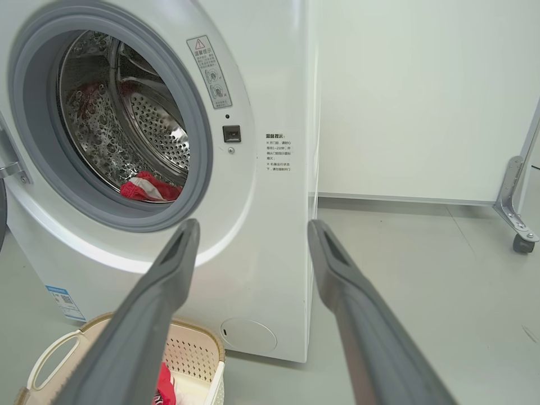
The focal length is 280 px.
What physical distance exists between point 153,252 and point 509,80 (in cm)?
92.8

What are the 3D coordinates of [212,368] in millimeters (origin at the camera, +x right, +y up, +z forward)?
(-103, -300, 475)

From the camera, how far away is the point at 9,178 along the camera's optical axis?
0.424 m

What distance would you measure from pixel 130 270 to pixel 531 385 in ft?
2.458

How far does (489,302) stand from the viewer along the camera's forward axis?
2.193 ft

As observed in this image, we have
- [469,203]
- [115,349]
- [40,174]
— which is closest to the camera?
[115,349]

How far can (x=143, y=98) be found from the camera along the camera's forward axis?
28.04 inches

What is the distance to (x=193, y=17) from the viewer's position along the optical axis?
0.941 ft

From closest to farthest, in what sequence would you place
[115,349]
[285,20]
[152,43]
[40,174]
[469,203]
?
1. [115,349]
2. [285,20]
3. [152,43]
4. [40,174]
5. [469,203]

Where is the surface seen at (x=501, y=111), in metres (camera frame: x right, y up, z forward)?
(0.601, 0.238, 0.783)

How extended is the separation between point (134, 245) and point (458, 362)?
2.127 ft

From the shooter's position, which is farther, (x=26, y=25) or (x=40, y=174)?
(x=40, y=174)

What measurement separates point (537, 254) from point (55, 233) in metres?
1.185

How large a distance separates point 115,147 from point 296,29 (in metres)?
0.597

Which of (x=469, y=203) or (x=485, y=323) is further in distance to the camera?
(x=469, y=203)

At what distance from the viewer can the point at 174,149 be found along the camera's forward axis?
0.768 m

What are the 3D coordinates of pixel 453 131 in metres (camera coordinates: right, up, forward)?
(0.504, 0.197, 0.829)

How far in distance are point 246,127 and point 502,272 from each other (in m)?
0.805

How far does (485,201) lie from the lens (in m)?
0.922

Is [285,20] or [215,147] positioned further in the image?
[215,147]

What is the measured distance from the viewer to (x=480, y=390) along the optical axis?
19.32 inches

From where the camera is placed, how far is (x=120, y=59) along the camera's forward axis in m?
0.662

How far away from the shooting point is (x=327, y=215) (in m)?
1.035
